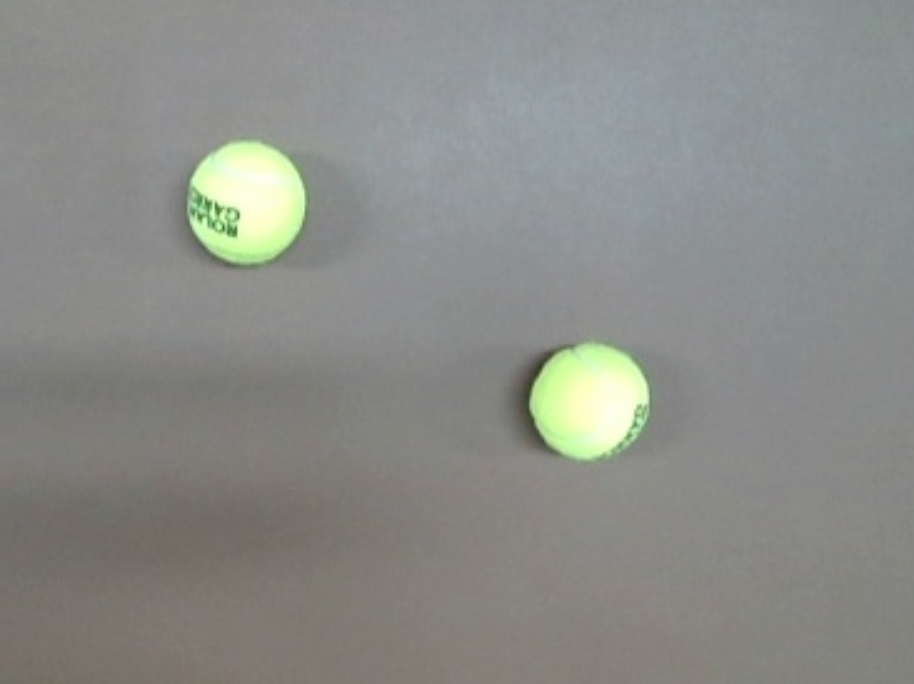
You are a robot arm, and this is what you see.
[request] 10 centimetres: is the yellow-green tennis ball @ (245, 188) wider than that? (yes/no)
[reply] No
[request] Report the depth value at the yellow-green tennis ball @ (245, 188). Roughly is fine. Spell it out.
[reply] Fifty-three centimetres
